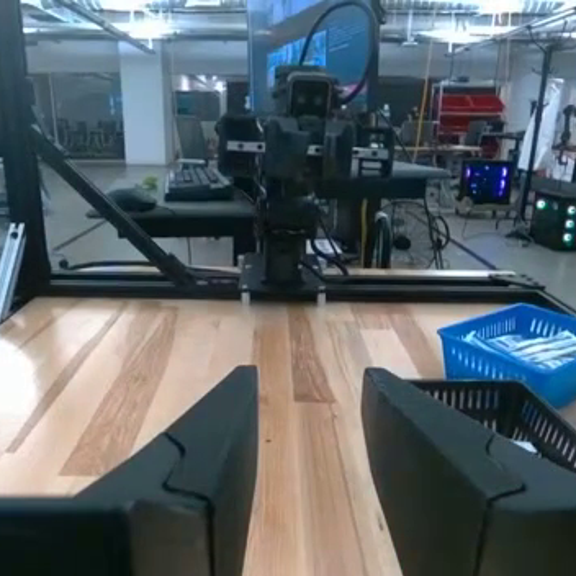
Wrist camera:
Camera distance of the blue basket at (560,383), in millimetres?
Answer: 442
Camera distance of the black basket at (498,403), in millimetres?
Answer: 417
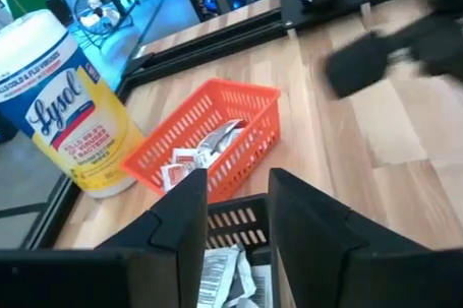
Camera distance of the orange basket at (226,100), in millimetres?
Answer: 408
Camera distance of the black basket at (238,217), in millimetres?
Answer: 262
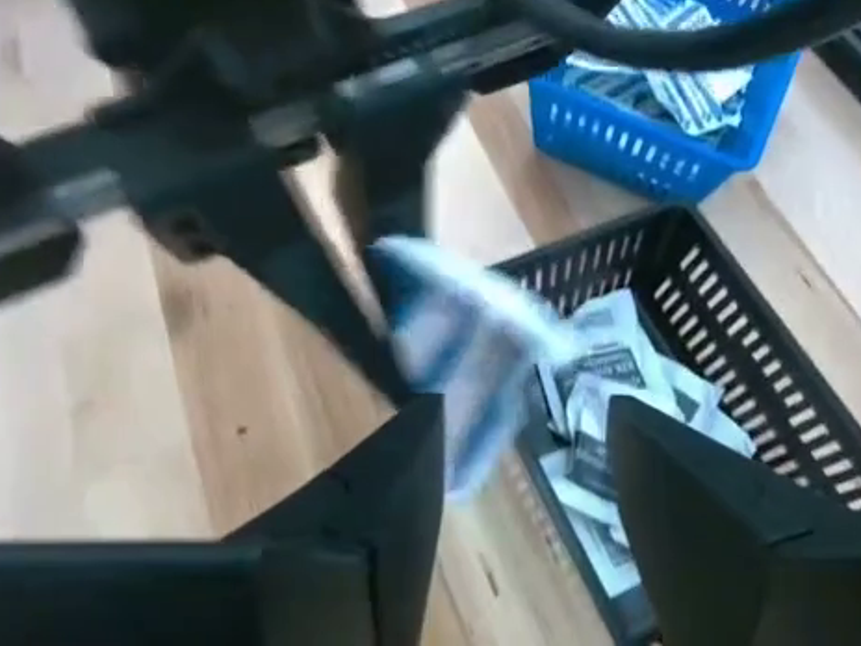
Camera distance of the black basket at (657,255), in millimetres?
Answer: 261
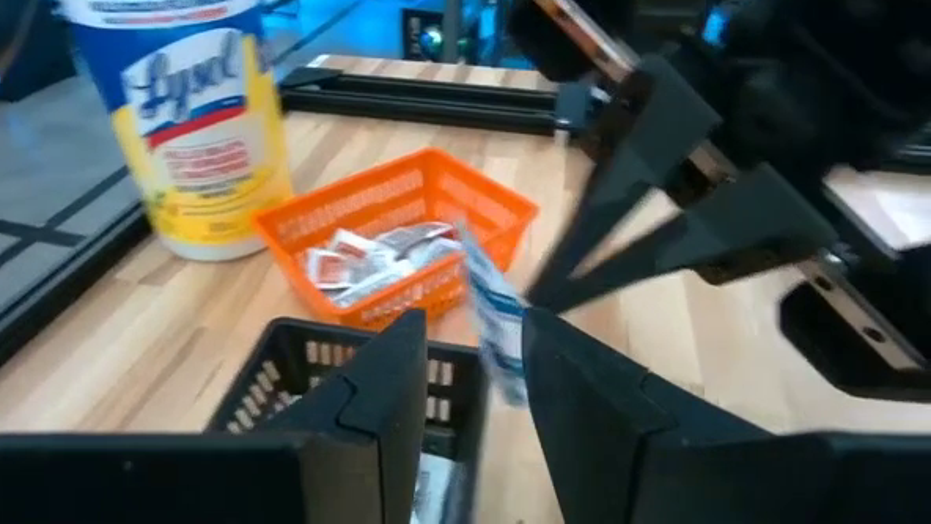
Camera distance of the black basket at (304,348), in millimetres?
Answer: 263
